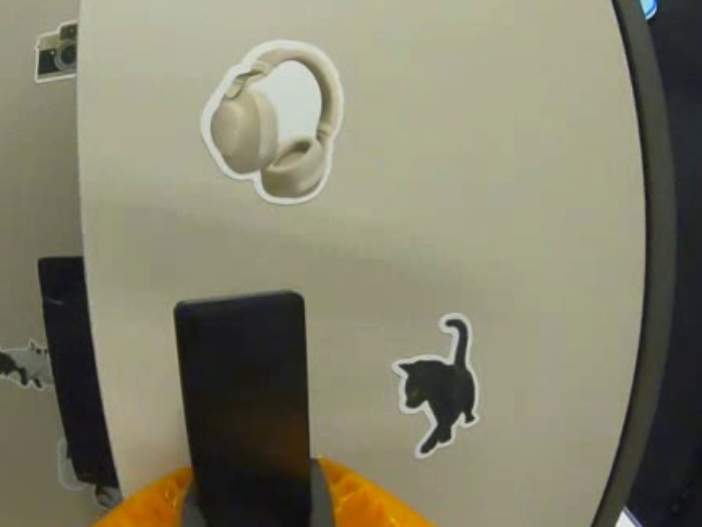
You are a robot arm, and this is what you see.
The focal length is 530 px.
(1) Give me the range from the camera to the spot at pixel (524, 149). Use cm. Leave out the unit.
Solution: 14.6
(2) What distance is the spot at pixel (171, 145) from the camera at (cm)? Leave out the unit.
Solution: 12.2
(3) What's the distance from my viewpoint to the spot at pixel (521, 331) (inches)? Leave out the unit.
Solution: 6.1
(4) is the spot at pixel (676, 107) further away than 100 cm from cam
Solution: no
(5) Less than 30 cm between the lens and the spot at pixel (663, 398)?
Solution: no
